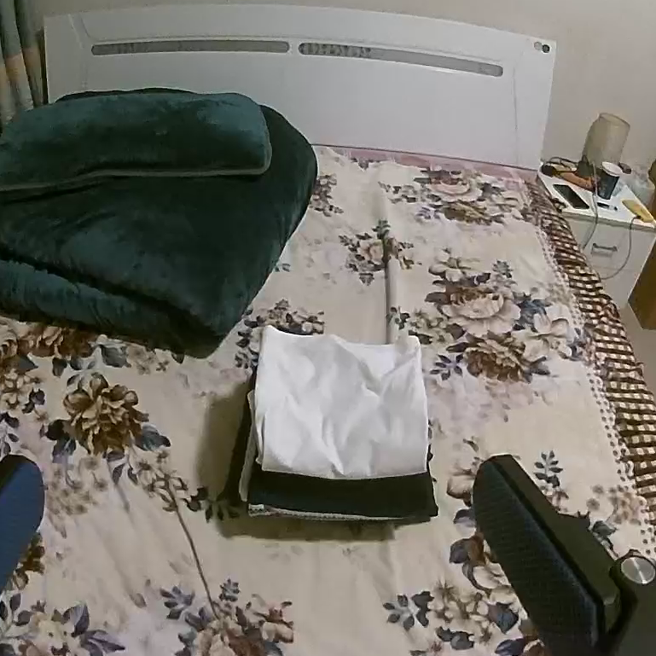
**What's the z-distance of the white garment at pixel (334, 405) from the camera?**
62.9 cm.

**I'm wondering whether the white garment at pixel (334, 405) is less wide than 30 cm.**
Yes.

